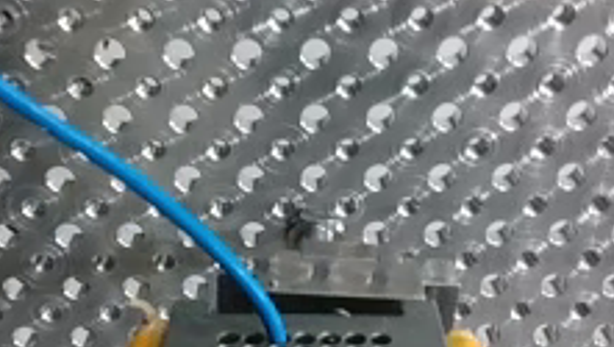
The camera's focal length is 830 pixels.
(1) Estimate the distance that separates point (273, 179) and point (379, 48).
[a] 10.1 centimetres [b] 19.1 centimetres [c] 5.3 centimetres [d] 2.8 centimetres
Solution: c
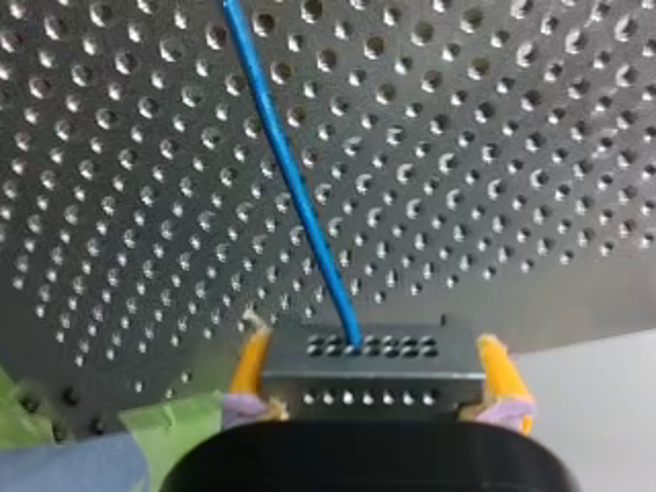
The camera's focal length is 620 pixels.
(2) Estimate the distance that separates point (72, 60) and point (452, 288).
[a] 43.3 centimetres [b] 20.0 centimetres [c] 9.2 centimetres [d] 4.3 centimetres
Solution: b
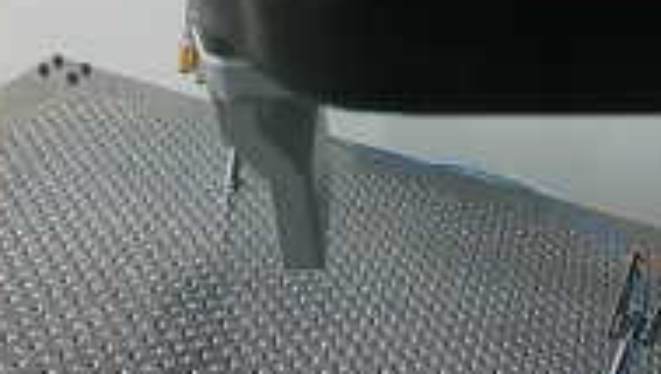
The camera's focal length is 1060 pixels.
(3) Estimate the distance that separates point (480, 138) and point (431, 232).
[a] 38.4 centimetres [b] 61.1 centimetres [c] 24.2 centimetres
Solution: b
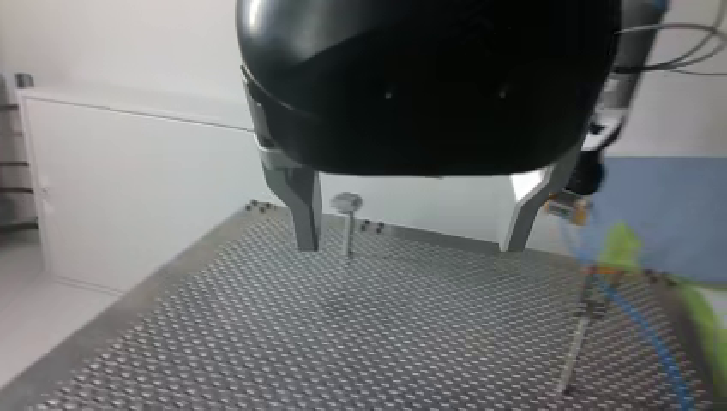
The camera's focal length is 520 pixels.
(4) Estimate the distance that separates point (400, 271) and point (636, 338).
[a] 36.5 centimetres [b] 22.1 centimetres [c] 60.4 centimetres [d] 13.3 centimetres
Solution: a
